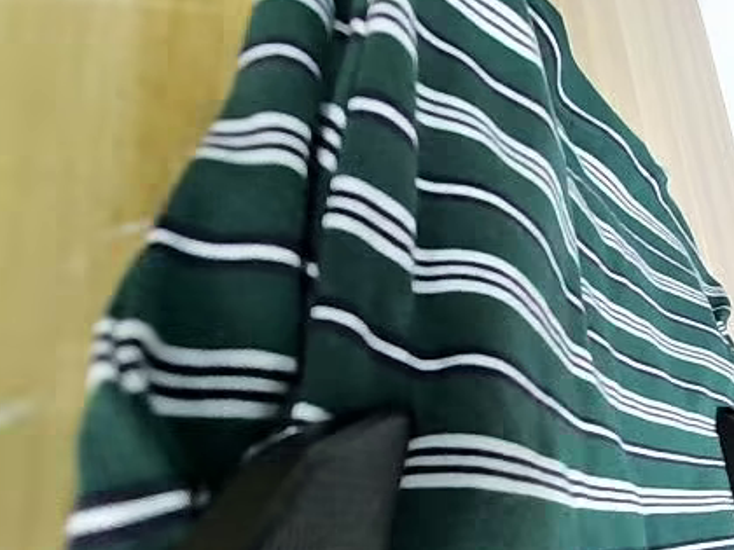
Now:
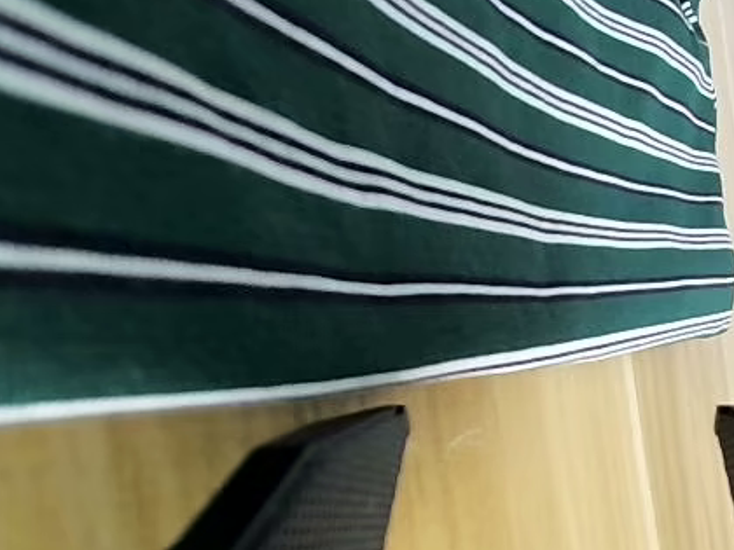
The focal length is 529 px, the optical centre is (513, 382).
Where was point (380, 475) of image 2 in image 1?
on the gripper
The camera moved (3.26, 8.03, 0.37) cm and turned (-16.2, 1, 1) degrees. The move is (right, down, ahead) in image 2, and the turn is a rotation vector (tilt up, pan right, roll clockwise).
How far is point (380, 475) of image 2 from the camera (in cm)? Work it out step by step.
In image 1: it moves with the camera, so can't triangulate
Depth by eye: about 9.1 cm
